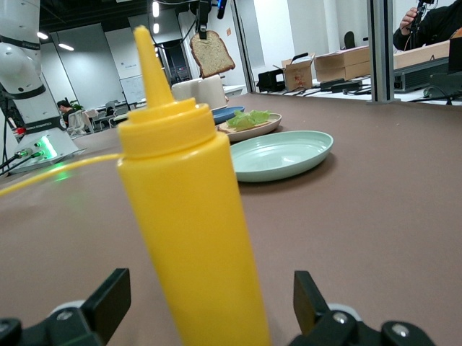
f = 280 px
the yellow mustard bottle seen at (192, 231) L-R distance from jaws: 5 millimetres left
